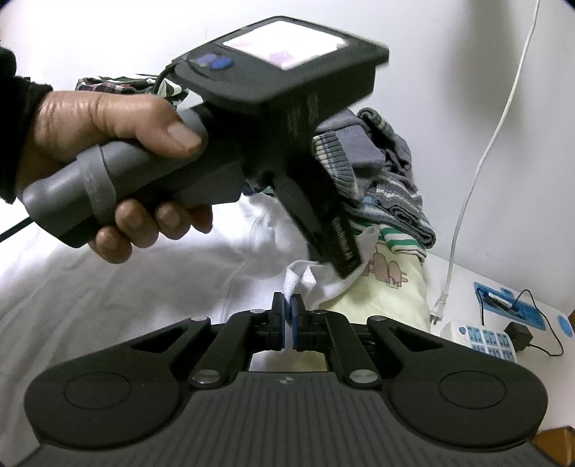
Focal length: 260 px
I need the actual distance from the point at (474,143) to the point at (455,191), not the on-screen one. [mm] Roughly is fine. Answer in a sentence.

It comes to 123 mm.

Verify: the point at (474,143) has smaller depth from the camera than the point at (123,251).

No

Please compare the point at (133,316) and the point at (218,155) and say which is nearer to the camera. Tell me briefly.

The point at (218,155), by the look of it.

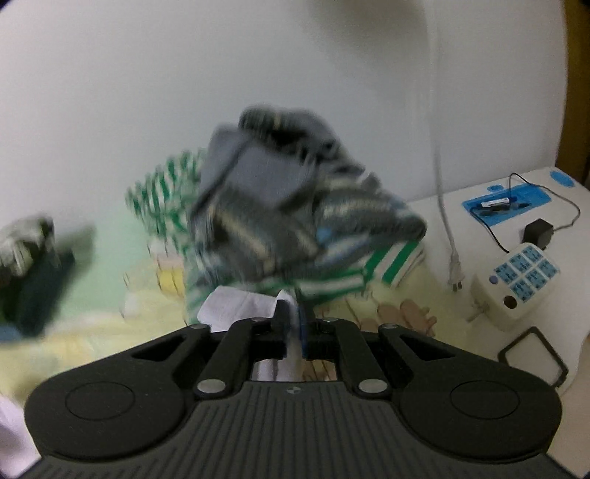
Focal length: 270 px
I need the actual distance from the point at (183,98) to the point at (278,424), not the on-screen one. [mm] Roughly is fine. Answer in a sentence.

It comes to 429 mm.

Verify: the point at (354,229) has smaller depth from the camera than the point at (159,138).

Yes

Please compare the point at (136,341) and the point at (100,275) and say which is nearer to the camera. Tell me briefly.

The point at (136,341), by the look of it.

